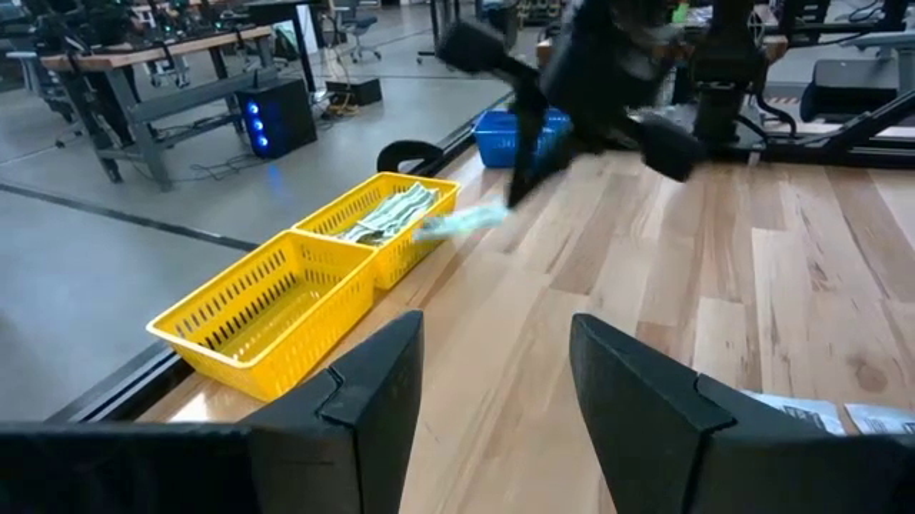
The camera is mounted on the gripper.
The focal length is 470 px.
fingertip plane to the yellow bin at (255, 327) (m): 0.274
lateral gap to the yellow bin at (255, 327) (m): left by 0.196
